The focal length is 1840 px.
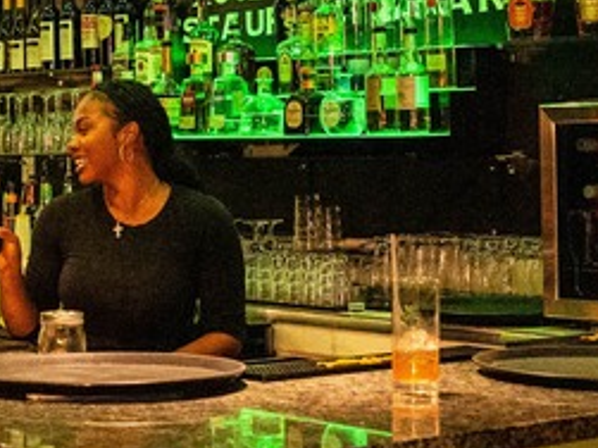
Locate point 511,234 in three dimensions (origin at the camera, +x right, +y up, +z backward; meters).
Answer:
(0.62, -0.03, -5.57)

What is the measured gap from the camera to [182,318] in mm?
4241

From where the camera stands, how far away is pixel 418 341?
2984mm

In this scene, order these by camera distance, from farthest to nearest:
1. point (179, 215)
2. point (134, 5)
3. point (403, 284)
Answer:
point (134, 5), point (179, 215), point (403, 284)

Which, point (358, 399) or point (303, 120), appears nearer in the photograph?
point (358, 399)

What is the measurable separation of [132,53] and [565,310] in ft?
7.16

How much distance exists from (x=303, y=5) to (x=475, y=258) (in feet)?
3.38

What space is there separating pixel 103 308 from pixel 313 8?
1.76m

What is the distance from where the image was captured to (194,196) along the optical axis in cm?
426

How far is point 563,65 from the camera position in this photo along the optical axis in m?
5.42

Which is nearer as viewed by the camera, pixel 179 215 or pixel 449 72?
pixel 179 215

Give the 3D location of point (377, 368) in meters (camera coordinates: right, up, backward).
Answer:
(0.15, -0.27, -3.54)

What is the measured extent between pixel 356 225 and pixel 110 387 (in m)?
3.20

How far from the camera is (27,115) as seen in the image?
22.5 feet

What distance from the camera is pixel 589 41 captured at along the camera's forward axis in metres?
5.27

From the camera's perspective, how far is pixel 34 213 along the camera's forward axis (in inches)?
273

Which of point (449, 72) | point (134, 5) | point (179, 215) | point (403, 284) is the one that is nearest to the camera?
point (403, 284)

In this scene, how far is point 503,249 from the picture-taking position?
5.26m

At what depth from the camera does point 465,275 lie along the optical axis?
5.30 metres

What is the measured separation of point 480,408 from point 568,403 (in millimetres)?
177

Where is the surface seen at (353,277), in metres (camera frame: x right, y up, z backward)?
(0.16, -0.16, -5.55)

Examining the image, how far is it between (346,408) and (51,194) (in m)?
4.15
